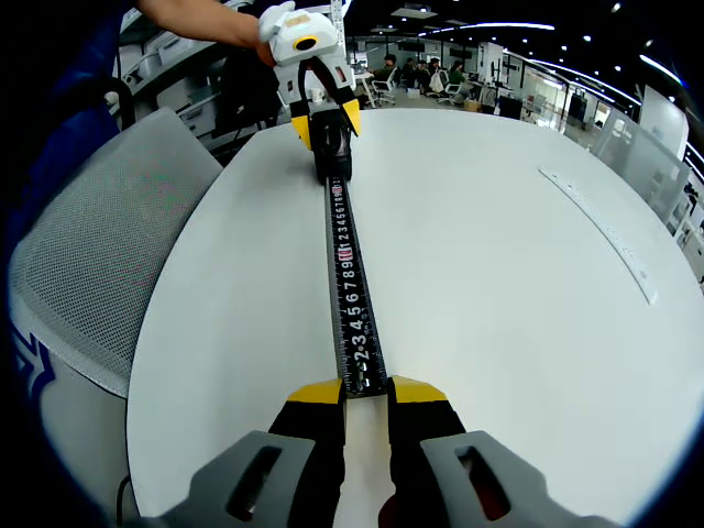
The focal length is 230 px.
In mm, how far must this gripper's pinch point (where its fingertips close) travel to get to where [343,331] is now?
30

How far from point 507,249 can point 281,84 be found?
31.9cm

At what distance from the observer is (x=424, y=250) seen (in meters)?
0.193

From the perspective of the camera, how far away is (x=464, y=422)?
0.346ft

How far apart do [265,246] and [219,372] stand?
123mm

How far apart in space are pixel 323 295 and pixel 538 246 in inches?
8.38

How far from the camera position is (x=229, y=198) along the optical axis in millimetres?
287

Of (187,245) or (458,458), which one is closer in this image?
(458,458)

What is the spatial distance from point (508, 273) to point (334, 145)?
224 millimetres

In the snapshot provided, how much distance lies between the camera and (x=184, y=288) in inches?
7.29

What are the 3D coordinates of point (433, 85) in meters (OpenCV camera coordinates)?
(1.610, -4.070, 3.760)

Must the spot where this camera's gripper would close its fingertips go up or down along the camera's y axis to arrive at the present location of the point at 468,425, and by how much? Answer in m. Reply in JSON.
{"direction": "down", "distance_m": 0.030}

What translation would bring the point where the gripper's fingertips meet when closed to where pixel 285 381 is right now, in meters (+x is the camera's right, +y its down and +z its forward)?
(-0.052, 0.009, 0.006)

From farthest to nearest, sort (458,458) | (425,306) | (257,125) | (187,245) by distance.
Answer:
(257,125) > (187,245) > (425,306) > (458,458)

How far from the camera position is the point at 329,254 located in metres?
0.183

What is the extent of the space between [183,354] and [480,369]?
22.3 cm

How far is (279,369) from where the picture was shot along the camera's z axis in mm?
136

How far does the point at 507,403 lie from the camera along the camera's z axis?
10.8cm

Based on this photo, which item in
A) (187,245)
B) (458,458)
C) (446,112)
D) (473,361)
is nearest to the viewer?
(458,458)

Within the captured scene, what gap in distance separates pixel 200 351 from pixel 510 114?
5.368 meters

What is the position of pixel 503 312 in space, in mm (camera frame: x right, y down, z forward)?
(106, 32, 149)

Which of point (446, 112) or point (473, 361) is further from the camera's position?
point (446, 112)

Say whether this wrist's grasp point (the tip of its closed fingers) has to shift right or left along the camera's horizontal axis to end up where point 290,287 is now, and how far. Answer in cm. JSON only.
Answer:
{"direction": "left", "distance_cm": 5.9}

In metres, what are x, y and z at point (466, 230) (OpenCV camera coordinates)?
(0.102, -0.038, 0.206)

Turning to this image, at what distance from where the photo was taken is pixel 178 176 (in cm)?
28.3

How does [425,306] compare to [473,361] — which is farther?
[425,306]

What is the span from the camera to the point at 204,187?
1.117ft
